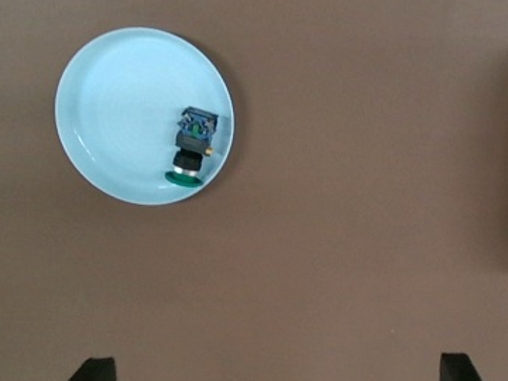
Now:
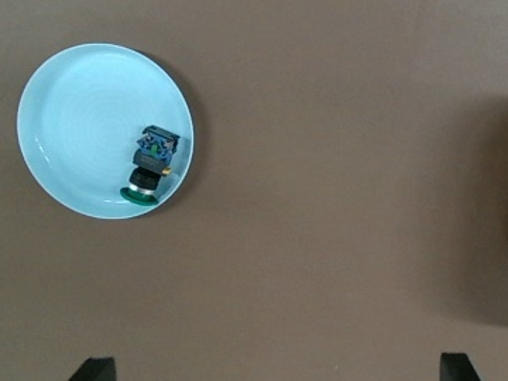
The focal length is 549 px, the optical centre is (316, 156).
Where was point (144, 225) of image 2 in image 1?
[191, 207]
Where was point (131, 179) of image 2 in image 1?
[175, 162]
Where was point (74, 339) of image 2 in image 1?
[130, 327]
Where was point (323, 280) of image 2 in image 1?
[373, 245]
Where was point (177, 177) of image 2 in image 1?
[219, 156]
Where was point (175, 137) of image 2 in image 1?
[214, 116]
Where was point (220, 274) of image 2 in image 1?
[270, 249]
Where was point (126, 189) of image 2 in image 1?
[171, 173]
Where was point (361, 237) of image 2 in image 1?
[408, 199]
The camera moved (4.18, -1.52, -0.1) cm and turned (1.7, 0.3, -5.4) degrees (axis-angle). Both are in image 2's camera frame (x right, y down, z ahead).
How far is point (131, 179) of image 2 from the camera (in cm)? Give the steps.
In image 1: (175, 162)
Lens distortion: small
Corrected for the turn = (175, 162) rotated by (-1.7, -0.3, 5.4) degrees = (171, 165)
Disparity in x = 171 - 131 = 40 px
Pixels from centre = 171 - 316 = -145 px
Depth = (focal length · move right - pixels from centre · move ahead) / disparity = (549 · 4.18 - (-145) · (-0.1)) / 40 = (2294.82 - 14.5) / 40 = 2280.32 / 40 = 57.0 cm
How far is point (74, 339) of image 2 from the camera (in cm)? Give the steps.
In image 1: (130, 327)
Lens distortion: small
Corrected for the turn = (130, 327) rotated by (-1.7, -0.3, 5.4) degrees = (109, 327)
Disparity in x = 109 - 74 = 35 px
Pixels from centre = 109 - 316 = -207 px
Depth = (focal length · move right - pixels from centre · move ahead) / disparity = (549 · 4.18 - (-207) · (-0.1)) / 35 = (2294.82 - 20.7) / 35 = 2274.12 / 35 = 65.0 cm
